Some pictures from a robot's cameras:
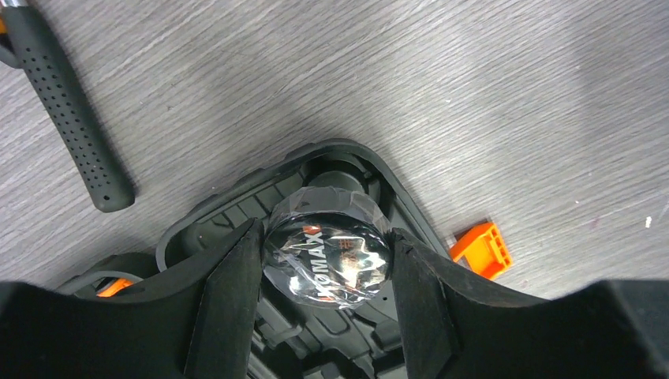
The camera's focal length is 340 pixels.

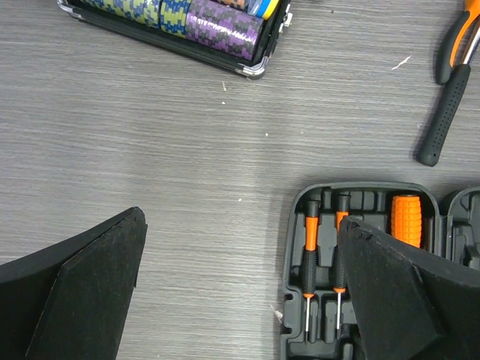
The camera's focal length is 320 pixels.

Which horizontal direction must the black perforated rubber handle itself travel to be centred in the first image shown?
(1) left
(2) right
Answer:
2
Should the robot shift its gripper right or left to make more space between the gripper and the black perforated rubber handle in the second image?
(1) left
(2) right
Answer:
1
